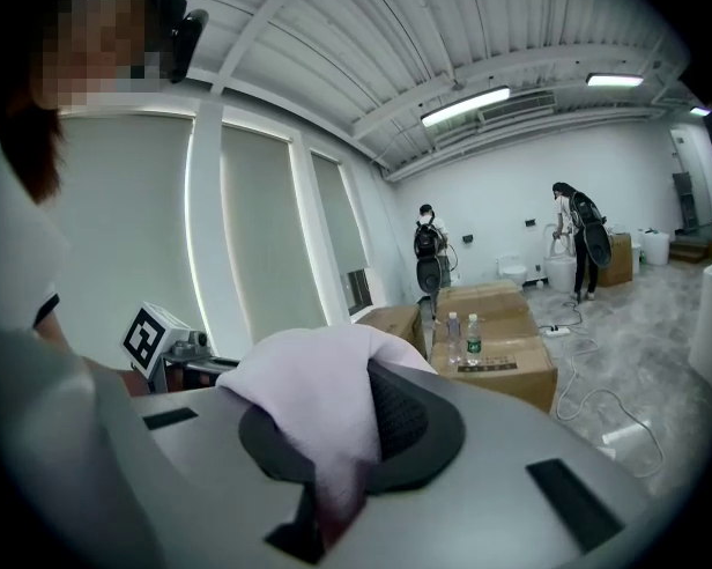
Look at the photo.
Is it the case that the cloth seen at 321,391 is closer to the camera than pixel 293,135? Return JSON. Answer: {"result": true}
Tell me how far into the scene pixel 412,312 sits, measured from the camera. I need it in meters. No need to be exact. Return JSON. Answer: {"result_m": 1.3}
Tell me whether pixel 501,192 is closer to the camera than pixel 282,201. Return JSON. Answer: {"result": false}
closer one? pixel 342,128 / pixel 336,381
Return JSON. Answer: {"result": "pixel 336,381"}
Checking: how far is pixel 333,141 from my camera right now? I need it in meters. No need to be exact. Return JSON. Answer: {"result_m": 1.9}
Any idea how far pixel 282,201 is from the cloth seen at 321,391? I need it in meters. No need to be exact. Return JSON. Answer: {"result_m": 1.7}
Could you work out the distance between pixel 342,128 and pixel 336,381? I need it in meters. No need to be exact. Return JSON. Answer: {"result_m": 2.6}
